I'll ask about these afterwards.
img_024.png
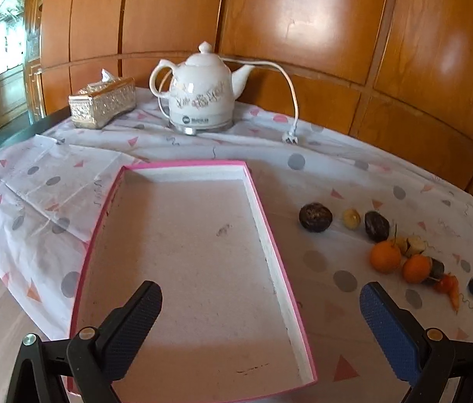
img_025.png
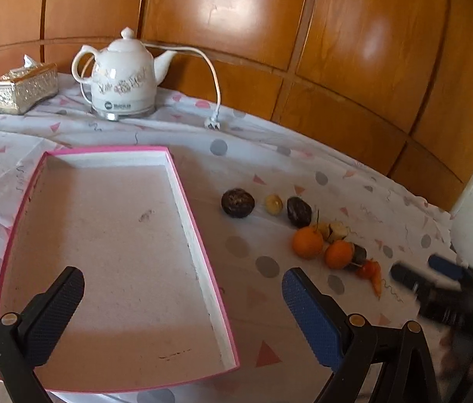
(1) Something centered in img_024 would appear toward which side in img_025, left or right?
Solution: left
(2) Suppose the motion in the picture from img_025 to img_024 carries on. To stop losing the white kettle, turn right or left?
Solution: right
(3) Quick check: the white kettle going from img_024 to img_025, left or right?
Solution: left
